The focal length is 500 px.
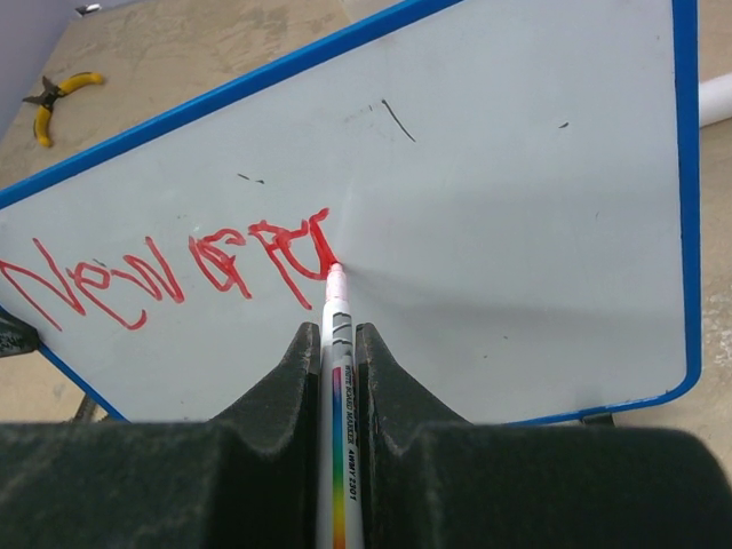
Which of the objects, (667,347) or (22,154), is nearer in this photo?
(667,347)

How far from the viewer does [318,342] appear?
124 mm

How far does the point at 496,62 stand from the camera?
15.1 centimetres

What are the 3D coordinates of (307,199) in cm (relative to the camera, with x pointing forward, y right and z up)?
(18.4, -2.2, 2.8)

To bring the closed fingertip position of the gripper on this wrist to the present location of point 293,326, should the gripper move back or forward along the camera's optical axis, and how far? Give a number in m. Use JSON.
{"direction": "forward", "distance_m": 0.077}

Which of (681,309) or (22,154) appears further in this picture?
(22,154)

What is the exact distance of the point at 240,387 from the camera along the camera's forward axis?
0.243 meters

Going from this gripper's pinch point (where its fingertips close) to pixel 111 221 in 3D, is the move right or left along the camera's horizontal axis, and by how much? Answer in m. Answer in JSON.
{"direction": "left", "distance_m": 0.094}

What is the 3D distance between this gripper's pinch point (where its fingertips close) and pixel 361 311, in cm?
7.0

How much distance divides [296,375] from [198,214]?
0.373 ft

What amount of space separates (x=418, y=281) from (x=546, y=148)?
0.231ft

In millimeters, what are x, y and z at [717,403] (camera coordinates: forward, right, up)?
(253, 176, -65)

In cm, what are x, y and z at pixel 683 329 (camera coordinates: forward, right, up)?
(21.3, 13.4, -2.4)

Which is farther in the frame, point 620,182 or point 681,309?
point 681,309

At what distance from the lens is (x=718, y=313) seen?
27.0 centimetres

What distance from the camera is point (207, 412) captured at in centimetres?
26.0

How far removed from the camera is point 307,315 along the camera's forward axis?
22.0cm

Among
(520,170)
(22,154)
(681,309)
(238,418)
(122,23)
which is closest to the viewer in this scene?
(238,418)

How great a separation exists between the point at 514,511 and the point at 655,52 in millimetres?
159

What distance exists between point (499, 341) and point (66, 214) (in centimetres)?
19.0

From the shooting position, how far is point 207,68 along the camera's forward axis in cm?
54.8

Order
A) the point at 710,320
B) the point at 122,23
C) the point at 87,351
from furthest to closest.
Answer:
the point at 122,23, the point at 710,320, the point at 87,351

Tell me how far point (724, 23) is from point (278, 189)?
34.2 centimetres

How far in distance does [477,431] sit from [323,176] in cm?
15.3

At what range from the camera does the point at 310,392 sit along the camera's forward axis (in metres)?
0.093

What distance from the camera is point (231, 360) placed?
243mm

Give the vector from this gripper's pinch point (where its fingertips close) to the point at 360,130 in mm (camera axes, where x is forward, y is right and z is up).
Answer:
(19, 6, 76)
